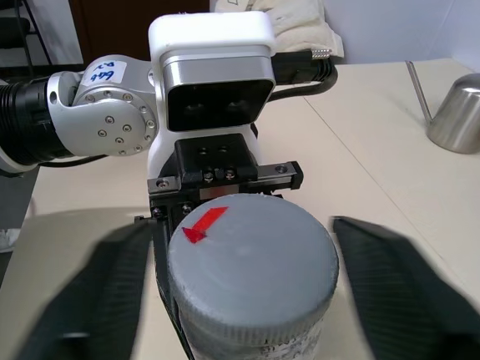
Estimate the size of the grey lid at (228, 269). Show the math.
Physical span: about 4.4 cm
Edges: (169, 269), (337, 269)
Span in the image = 337 - 169 = 168 px
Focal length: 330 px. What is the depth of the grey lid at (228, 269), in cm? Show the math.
Depth = focal length * physical span / span in the image = 330 * 4.4 / 168 = 8.6 cm
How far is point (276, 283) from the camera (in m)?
0.084
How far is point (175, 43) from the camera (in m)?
0.119
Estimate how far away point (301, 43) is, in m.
0.965
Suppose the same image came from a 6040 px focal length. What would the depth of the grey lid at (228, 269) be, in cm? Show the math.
Depth = focal length * physical span / span in the image = 6040 * 4.4 / 168 = 158.2 cm
